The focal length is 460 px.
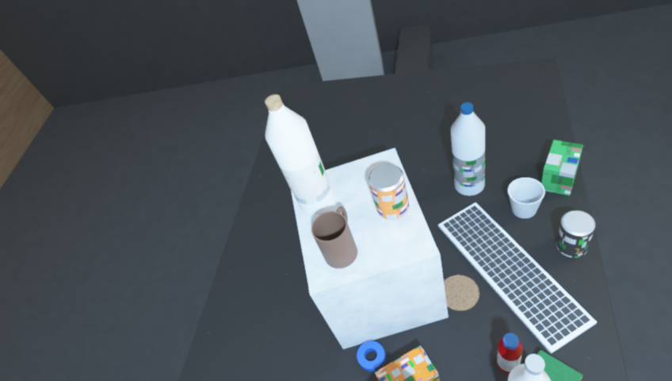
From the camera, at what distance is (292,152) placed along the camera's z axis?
92.3 centimetres

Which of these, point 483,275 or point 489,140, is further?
point 489,140

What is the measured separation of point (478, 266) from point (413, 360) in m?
0.320

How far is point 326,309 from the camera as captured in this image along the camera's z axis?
3.319 ft

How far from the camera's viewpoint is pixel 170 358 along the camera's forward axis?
2.257 metres

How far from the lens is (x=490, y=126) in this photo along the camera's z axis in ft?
5.029

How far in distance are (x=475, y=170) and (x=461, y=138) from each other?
130 mm

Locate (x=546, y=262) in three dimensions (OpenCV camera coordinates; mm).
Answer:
(543, 185, 1194)

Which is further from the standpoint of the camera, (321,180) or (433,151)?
(433,151)

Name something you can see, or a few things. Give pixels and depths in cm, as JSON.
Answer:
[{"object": "mug", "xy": [330, 230], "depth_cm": 98.6}, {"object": "can", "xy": [389, 191], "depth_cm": 93.9}, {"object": "bottle", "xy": [468, 152], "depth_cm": 123.9}]

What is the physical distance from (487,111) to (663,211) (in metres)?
1.185

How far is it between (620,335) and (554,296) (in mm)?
1000

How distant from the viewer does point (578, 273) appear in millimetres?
1156

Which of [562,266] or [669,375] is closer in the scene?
[562,266]

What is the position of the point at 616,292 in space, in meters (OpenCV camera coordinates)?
(1.183, 0.429, 1.951)

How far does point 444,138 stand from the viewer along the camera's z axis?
1549 millimetres

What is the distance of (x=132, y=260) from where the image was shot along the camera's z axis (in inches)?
106.96

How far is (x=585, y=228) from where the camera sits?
1.108 metres
